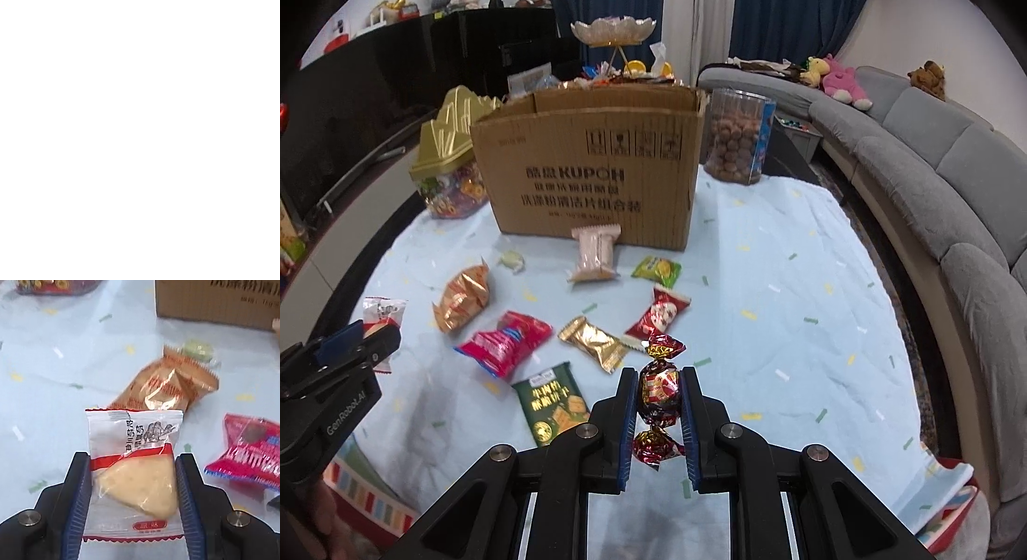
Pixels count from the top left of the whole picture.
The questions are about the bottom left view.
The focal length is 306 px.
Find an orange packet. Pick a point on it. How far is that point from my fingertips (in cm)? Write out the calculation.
Where the fingertips would meet: at (132, 463), depth ~ 13.1 cm
Orange packet: at (169, 387), depth ~ 21.2 cm
Forward = object depth - fingertip depth = 21.2 - 13.1 = 8.1 cm
Right of the fingertips ~ 2.6 cm
Down from the fingertips ~ -3.2 cm
Total distance = sqrt(forward**2 + right**2 + down**2) = sqrt(8.1**2 + 2.6**2 + (-3.2)**2) = 9.1 cm
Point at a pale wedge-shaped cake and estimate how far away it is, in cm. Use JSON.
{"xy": [135, 479], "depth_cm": 11.1}
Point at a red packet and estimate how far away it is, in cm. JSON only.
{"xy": [253, 457], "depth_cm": 17.7}
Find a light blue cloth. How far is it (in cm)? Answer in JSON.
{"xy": [18, 365], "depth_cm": 28.6}
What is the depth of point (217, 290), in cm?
26.6
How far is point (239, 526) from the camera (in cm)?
7.0
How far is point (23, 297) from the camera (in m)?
0.359
